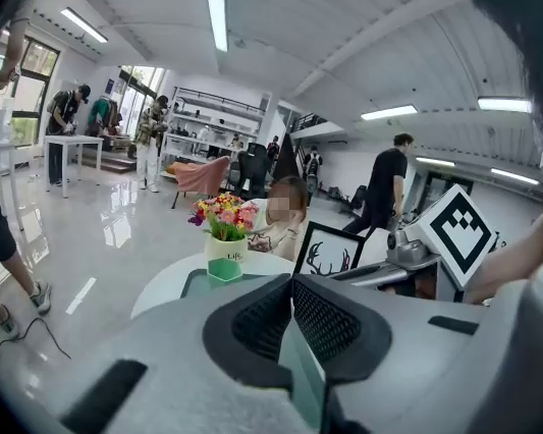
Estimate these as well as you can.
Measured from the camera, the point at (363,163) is 4399mm away.
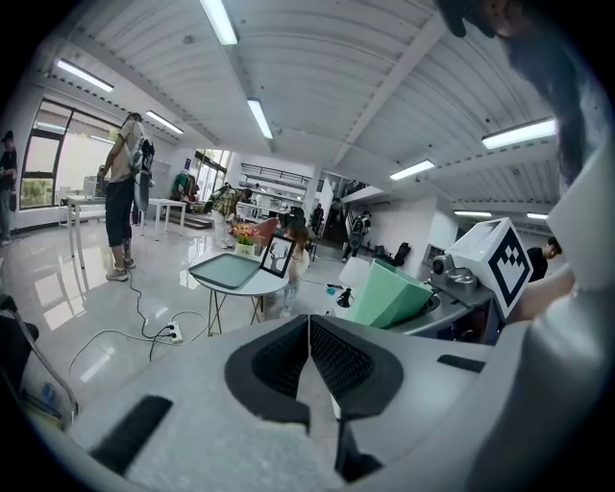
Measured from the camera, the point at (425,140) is 1768mm away.
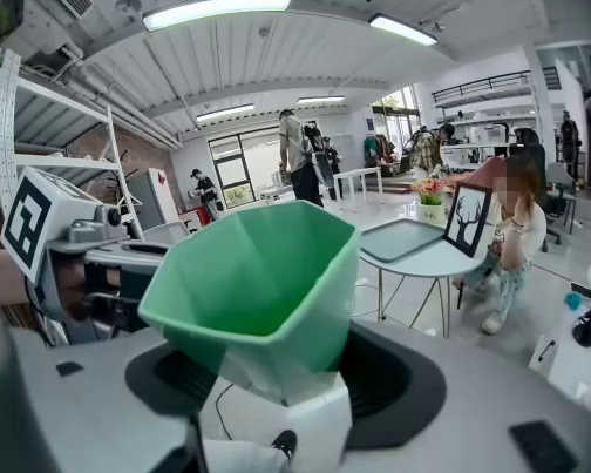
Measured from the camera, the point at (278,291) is 117mm away.
